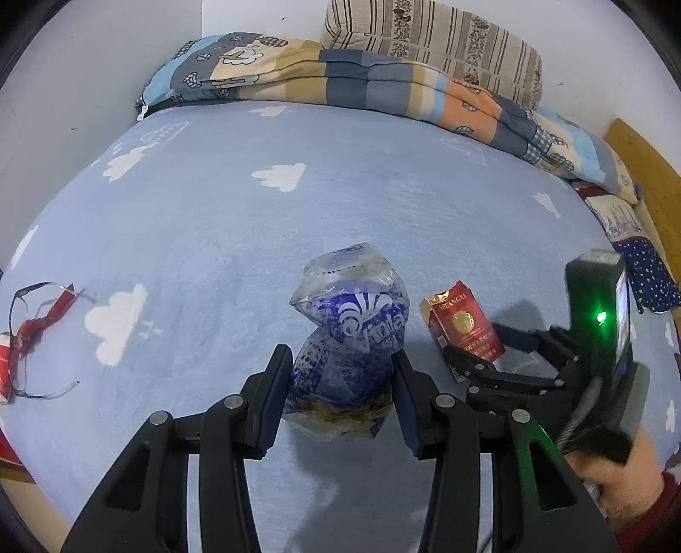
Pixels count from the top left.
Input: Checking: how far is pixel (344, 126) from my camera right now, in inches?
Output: 19.3 in.
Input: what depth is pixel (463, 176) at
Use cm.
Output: 43.1 cm.
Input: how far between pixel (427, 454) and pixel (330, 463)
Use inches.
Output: 5.4 in.
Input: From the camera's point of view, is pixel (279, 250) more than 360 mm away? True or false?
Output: False.
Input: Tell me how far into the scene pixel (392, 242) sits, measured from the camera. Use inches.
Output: 11.7 in.
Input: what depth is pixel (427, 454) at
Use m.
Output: 0.061 m.
